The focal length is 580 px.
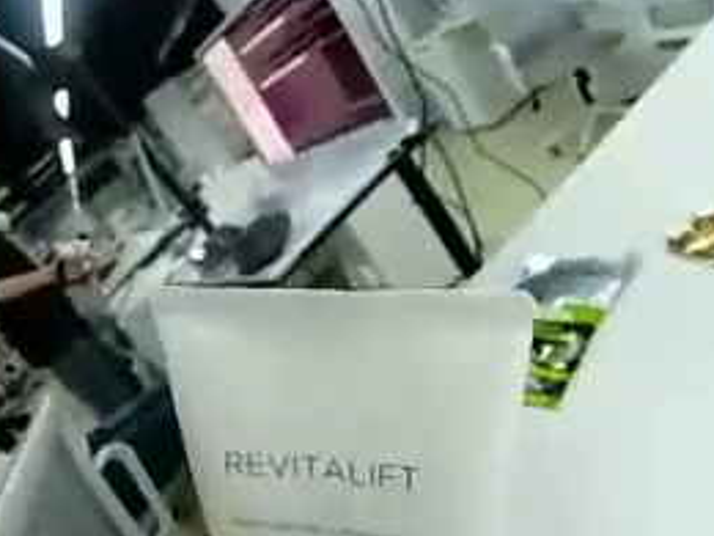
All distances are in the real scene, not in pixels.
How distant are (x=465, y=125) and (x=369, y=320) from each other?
372.1cm

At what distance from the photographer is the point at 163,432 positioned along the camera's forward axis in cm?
129.4

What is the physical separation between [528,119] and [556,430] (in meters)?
3.18

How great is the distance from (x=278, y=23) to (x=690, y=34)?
5.326 feet

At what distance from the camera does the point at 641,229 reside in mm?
452

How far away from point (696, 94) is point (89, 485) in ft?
2.73

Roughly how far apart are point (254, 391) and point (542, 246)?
49.8cm

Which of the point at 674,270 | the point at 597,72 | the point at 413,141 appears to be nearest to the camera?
the point at 674,270

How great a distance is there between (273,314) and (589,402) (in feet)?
1.03

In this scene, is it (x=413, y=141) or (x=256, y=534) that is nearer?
(x=256, y=534)

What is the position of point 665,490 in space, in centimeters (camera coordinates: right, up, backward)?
(15.6, -11.0, -24.8)

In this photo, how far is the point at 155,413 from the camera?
1.33 meters

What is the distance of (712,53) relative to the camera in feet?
2.19

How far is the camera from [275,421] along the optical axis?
74 millimetres

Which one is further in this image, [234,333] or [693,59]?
[693,59]

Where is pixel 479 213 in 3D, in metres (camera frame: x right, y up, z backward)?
(0.556, 0.252, -2.603)

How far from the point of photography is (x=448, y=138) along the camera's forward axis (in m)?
3.86

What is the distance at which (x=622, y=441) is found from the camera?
0.29 meters

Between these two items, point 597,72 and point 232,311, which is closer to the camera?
point 232,311

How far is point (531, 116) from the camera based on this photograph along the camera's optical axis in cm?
322.3

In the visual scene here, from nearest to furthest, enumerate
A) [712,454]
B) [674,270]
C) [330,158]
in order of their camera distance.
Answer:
1. [712,454]
2. [674,270]
3. [330,158]

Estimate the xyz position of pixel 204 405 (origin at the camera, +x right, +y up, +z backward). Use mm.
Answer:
(-21, -19, -76)

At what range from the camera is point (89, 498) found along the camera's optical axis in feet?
1.77
